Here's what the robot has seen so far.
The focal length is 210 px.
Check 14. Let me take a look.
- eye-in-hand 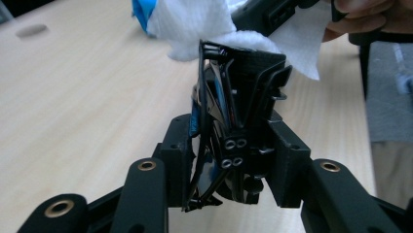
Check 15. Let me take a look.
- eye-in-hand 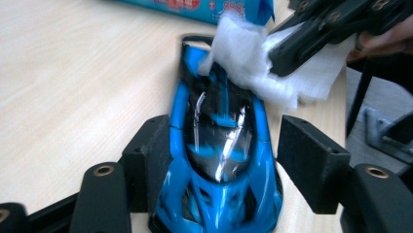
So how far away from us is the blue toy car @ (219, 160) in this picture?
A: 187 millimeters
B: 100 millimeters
B
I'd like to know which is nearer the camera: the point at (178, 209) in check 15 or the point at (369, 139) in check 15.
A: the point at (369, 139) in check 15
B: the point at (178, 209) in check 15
B
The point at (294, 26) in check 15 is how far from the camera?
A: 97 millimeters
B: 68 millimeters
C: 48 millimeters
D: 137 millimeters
D
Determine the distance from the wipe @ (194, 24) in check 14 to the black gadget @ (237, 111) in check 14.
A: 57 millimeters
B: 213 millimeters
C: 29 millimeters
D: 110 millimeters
A
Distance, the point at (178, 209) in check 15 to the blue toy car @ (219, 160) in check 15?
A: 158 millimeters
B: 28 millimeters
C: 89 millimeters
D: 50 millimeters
B
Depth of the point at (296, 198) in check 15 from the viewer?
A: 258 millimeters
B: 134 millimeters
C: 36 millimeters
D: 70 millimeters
B
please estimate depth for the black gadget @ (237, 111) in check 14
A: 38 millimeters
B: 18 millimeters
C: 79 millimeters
C
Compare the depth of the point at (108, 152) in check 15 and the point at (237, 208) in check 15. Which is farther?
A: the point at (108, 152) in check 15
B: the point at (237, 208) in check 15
A
